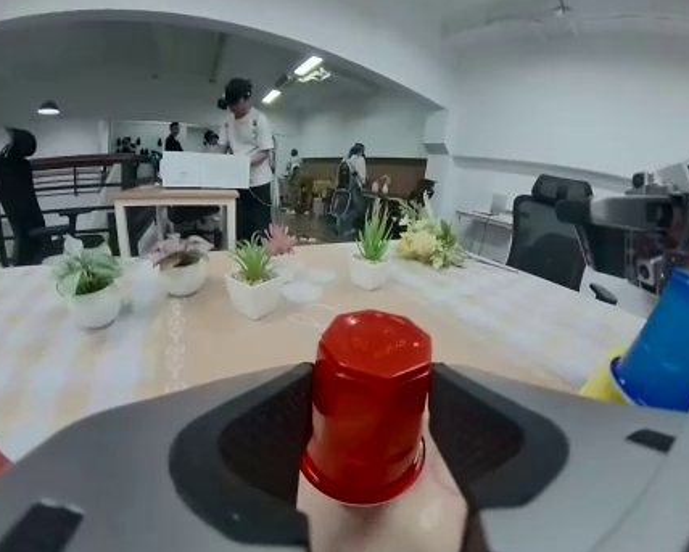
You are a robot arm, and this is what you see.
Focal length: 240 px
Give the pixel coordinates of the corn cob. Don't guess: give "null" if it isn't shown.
null

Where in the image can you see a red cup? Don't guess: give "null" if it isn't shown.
(367, 404)

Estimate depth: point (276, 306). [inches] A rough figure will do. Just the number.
12

